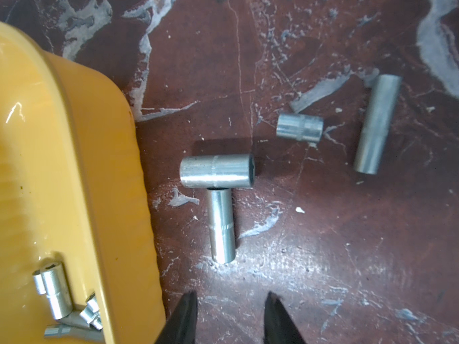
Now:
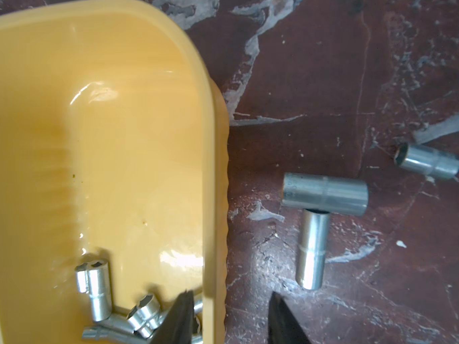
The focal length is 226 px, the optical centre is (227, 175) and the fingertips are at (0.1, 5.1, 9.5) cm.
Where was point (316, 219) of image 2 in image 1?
[216, 196]
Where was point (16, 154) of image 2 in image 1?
out of view
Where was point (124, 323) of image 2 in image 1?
[79, 318]
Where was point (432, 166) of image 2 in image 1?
[300, 131]
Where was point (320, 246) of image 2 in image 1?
[225, 221]
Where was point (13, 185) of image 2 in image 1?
out of view
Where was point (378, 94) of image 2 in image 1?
[254, 72]
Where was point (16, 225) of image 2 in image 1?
out of view
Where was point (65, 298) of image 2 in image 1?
[28, 301]
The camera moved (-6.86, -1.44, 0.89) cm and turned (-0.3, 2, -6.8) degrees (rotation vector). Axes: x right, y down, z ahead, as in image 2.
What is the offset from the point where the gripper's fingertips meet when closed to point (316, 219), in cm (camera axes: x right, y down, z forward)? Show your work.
Match in image 1: (216, 196)
Lens distortion: small
Corrected for the turn = (216, 196) rotated by (0.3, -2, 6.8) degrees = (206, 193)
Parallax in x = 206 - 316 = -110 px
Pixels from centre = 206 - 227 = -21 px
Depth = (focal length · move right - pixels from centre · move ahead) / parallax = (226 · (-6.86) - (-21) · 0.89) / (-110) = (-1550.36 - (-18.69)) / (-110) = -1531.67 / (-110) = 13.9 cm
Right of the camera ≈ 5.4 cm
Down from the camera ≈ 2.5 cm
From the fingertips = (right, down, depth) - fingertips = (5.4, 2.5, 13.9) - (0.1, 5.1, 9.5) = (5.3, -2.6, 4.4) cm
Between the fingers? no
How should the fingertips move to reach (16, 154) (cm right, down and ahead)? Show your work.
Match in image 1: out of view, so can't triangulate
Depth by eye ≈ 16.8 cm
Right of the camera ≈ -15.8 cm
Down from the camera ≈ -1.4 cm
From the fingertips = (right, down, depth) - fingertips = (-15.8, -1.4, 16.8) - (0.1, 5.1, 9.5) = (-15.9, -6.5, 7.3) cm
Between the fingers? no
